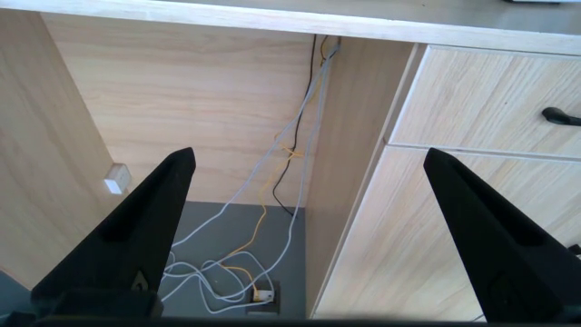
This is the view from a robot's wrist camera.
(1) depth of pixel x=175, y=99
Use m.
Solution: About 0.965 meters.
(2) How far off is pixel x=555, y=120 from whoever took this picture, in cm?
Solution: 35.0 centimeters, roughly.
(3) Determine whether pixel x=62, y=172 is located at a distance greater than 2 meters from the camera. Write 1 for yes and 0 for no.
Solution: 0
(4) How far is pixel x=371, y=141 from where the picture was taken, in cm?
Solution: 46.6 centimeters.
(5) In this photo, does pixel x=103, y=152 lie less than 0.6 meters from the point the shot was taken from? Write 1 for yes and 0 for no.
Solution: 0
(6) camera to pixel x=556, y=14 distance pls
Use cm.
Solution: Somewhere near 30.6 centimeters.
